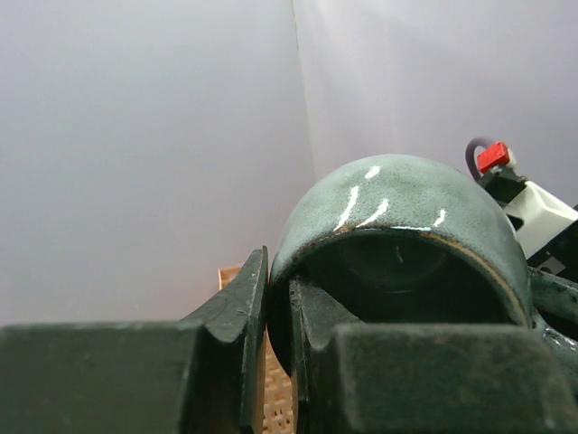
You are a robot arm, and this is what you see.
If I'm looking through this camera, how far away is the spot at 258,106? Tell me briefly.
0.812 m, roughly.
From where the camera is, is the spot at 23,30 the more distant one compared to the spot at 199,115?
no
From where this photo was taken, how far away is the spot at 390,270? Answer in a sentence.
The camera is 0.164 m from the spot at 390,270.
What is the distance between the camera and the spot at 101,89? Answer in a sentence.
The spot at 101,89 sits about 0.595 m away.
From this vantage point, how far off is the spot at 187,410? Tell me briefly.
Looks like 0.039 m.
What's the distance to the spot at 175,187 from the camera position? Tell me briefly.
Approximately 0.677 m.
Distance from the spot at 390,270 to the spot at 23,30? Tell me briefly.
Roughly 0.643 m in a straight line.
